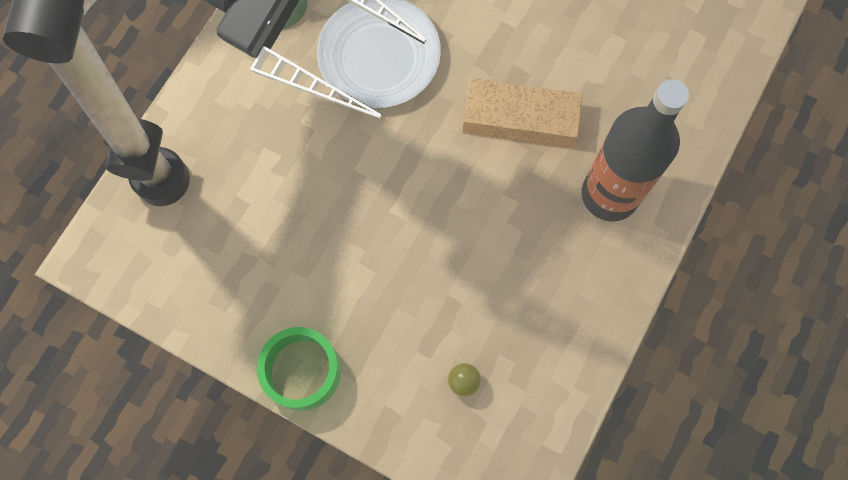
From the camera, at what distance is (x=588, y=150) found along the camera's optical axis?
3.736ft

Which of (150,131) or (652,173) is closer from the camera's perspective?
(652,173)

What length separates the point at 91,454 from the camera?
173.6 centimetres

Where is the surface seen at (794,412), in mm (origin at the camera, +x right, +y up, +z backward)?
(745, -347, -1746)

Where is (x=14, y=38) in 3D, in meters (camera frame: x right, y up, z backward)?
(-0.332, 0.163, -0.703)

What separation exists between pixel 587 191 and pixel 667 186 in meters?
0.12

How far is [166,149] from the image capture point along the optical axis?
3.638 feet

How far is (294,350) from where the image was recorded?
1.07 meters

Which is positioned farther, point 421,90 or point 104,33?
point 104,33

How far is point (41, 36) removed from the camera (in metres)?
0.69

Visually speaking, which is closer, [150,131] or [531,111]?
[150,131]

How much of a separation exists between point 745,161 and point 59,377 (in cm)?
151.9

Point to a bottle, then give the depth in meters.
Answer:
(635, 154), 0.919 meters

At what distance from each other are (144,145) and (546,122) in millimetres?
491

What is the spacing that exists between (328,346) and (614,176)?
38.5 cm

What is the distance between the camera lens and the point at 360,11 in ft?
3.86

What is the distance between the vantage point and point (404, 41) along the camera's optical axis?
1179 millimetres

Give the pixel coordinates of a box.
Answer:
(522, 113)

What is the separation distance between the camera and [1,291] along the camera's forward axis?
1.83 m
